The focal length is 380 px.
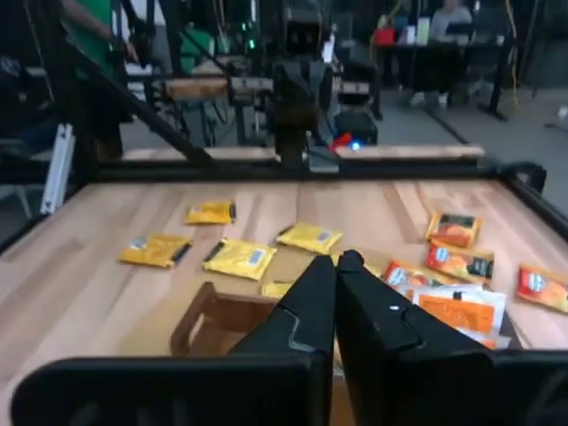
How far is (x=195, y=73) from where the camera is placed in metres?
1.80

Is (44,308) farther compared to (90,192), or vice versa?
(90,192)

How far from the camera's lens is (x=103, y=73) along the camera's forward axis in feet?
2.03

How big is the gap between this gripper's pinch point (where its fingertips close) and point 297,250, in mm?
376

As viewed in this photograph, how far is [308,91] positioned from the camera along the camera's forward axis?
43.9 centimetres

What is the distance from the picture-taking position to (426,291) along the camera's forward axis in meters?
0.29

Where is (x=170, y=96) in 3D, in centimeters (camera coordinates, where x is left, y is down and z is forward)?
(48.4, -50.3, 168.2)

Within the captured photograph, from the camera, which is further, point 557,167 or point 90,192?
point 557,167

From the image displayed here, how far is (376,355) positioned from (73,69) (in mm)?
703

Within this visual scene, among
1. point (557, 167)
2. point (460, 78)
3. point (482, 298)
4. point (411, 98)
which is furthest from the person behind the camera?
point (411, 98)

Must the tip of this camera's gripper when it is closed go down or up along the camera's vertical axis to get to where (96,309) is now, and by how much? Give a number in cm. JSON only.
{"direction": "down", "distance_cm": 8.2}

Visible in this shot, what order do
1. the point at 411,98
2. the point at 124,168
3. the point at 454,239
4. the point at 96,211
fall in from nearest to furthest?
1. the point at 454,239
2. the point at 96,211
3. the point at 124,168
4. the point at 411,98

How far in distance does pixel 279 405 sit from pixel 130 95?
675mm

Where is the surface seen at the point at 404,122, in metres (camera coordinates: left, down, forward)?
(-1.183, -0.888, 3.718)

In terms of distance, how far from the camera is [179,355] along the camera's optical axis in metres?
0.28

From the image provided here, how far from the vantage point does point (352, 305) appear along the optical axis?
0.261 ft

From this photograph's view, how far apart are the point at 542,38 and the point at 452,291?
16.162 feet

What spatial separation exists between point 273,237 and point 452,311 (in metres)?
0.28

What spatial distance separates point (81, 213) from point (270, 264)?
0.33 meters

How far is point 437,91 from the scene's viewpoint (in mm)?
3984

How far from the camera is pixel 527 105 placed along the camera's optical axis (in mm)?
4310

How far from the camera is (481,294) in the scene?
0.28 meters

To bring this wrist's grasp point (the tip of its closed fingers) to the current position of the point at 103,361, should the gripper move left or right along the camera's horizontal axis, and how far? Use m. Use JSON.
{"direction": "left", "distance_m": 0.032}

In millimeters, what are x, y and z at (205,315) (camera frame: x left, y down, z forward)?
(65, 86, 327)

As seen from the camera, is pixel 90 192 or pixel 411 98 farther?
pixel 411 98

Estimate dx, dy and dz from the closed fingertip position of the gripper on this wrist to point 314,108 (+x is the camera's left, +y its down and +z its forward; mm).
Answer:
(-20, -139, 337)

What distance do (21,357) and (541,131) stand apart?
434.5 centimetres
